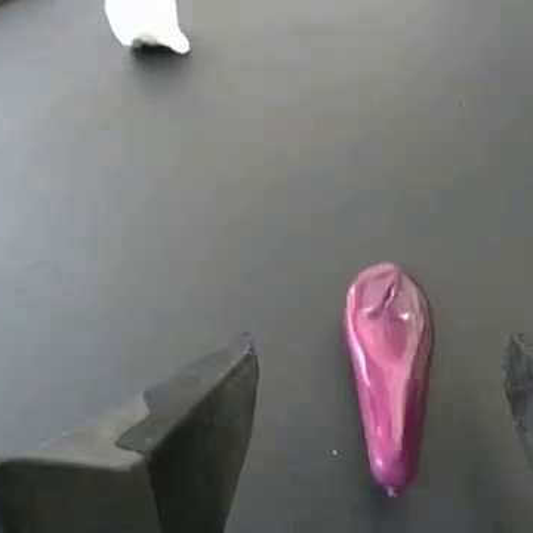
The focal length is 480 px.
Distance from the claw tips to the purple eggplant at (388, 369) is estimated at 0.7 cm.
